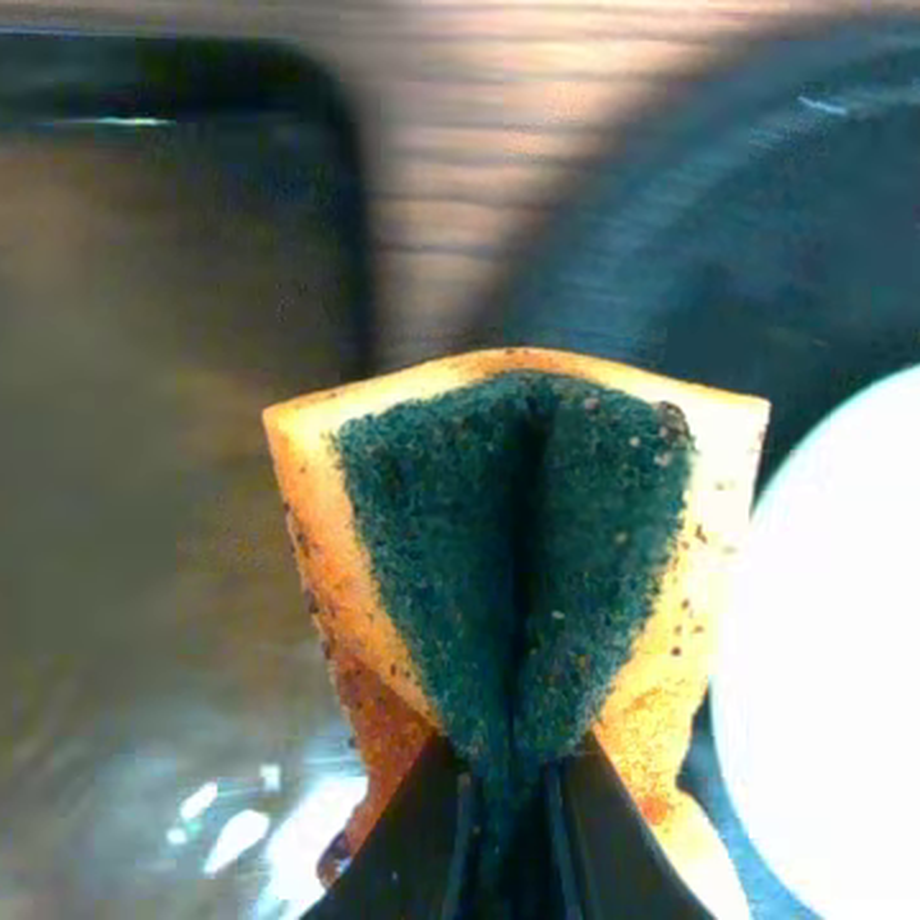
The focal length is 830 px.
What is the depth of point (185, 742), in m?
0.216
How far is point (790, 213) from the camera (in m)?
0.256
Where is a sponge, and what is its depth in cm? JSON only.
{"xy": [517, 481], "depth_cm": 7.5}
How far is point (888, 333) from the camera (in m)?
0.266
